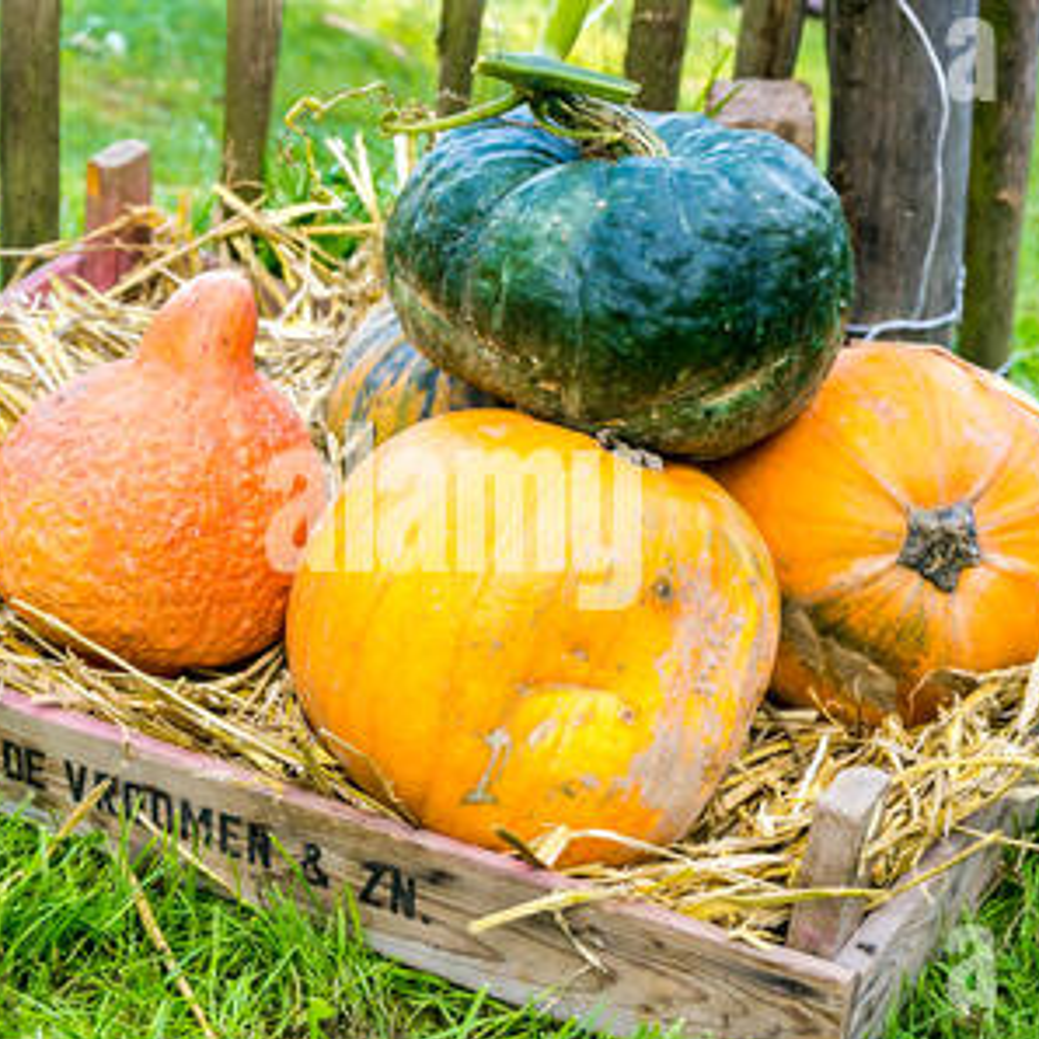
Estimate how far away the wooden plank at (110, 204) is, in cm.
381.6
